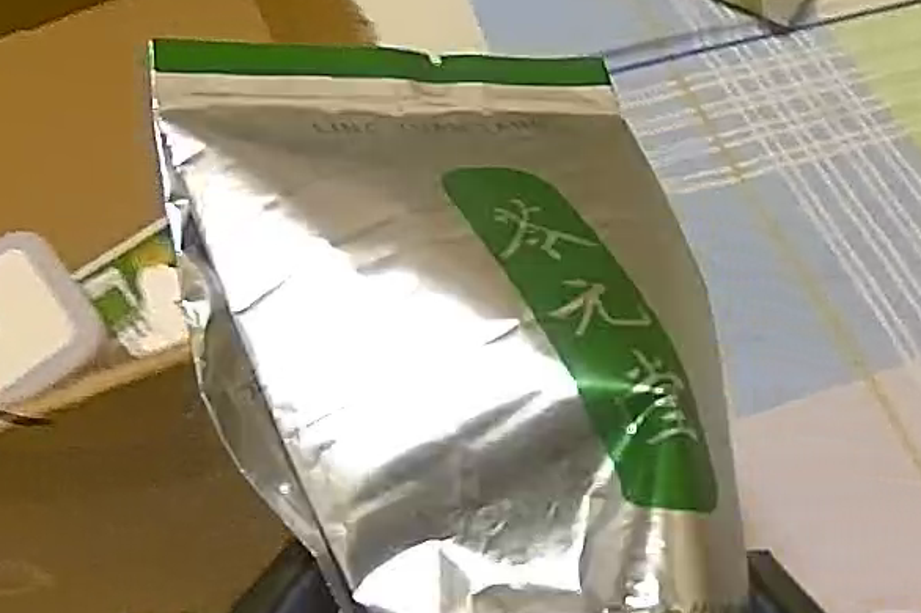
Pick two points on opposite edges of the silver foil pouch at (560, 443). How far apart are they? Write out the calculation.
Actual size ≈ 5.5 cm
Endpoints: (265, 496), (726, 414)
Size in pixels = sqrt((726 - 265)^2 + (496 - 414)^2) = 468 px
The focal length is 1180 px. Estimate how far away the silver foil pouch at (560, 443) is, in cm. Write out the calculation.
Distance = focal length * actual size / size in pixels = 1180 * 5.5 / 468 = 13.9 cm
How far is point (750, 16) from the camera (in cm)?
50.1
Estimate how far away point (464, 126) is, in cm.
16.4
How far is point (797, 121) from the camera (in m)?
0.460
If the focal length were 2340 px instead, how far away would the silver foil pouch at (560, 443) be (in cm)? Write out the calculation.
Distance = focal length * actual size / size in pixels = 2340 * 5.5 / 468 = 27.5 cm
